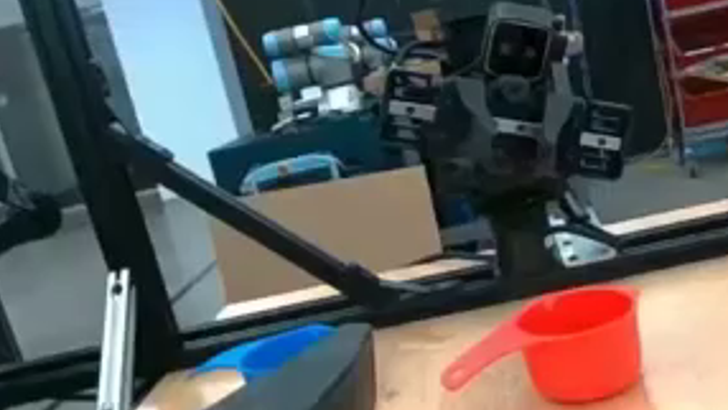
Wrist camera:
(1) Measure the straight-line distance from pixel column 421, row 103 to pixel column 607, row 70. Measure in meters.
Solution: That's roughly 3.819m.
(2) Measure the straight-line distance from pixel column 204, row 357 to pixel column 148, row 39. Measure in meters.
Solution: That's roughly 4.549m.
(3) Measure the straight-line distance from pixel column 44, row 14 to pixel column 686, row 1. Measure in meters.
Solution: That's roughly 3.729m.
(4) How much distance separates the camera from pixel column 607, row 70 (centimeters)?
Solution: Roughly 415.7cm.
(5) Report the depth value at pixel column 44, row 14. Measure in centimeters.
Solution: The depth is 78.0cm.
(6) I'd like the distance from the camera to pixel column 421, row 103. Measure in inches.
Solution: Its depth is about 23.3in.
